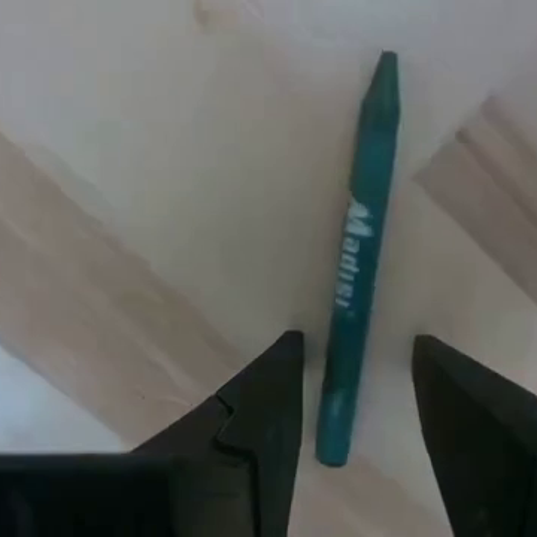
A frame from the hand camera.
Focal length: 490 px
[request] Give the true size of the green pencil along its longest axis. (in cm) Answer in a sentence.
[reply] I make the green pencil about 8.7 centimeters.
